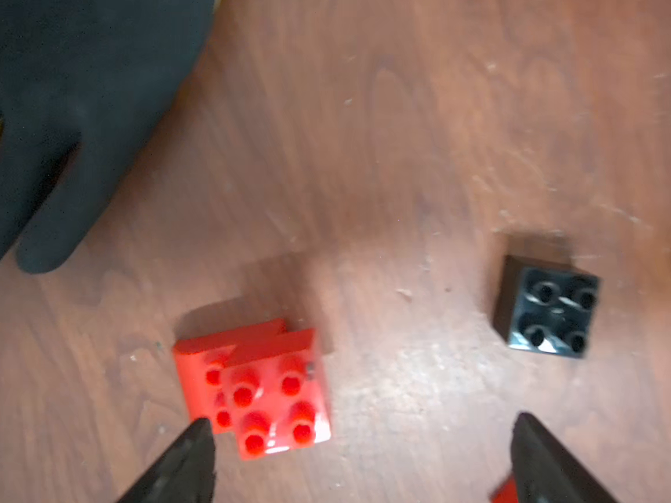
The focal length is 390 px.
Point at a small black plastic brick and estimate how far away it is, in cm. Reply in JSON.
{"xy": [547, 317], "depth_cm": 15.3}
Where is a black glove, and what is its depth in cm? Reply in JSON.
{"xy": [48, 29], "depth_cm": 14.3}
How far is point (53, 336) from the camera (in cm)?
16.8
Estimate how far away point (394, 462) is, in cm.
17.9
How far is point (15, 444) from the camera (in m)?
0.172
